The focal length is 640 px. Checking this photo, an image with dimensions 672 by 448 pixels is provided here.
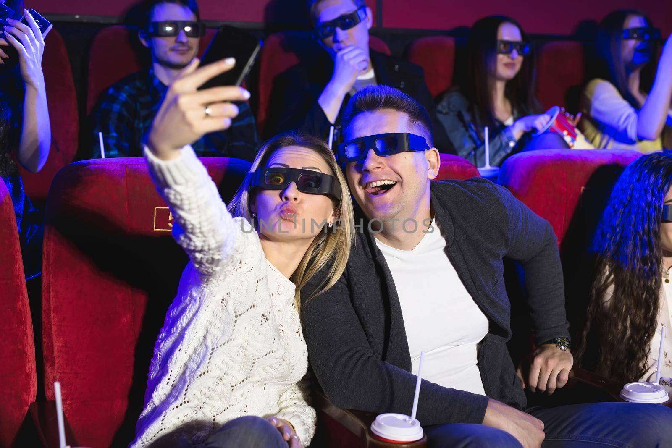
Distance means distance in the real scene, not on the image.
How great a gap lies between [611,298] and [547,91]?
1.31 meters

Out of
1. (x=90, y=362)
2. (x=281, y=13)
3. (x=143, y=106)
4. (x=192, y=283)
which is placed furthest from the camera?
(x=281, y=13)

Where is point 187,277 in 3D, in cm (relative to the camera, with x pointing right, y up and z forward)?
(-26, -9, 112)

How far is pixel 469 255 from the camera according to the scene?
53.7 inches

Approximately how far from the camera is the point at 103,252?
129 cm

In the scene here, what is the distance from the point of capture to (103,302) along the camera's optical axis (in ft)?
4.24

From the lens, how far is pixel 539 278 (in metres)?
1.50

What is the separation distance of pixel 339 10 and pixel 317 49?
0.21 meters

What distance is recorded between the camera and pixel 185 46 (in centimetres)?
202

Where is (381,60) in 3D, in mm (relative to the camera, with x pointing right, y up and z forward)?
(161, 571, 2236)

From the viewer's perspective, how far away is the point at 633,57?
2.42 m

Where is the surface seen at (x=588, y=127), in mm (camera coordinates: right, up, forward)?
(955, 364, 2422)

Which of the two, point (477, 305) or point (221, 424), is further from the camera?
point (477, 305)

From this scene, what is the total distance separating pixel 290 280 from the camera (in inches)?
50.0

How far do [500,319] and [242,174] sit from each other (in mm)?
635

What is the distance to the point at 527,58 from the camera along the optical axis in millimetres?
2414

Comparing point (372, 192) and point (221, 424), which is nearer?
point (221, 424)

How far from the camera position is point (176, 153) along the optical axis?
2.66 ft

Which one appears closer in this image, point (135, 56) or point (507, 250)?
point (507, 250)

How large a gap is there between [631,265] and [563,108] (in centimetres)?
116

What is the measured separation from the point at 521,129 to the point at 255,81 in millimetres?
953

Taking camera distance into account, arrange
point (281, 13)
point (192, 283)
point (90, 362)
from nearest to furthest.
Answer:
1. point (192, 283)
2. point (90, 362)
3. point (281, 13)

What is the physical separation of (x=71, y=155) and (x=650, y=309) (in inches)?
67.5
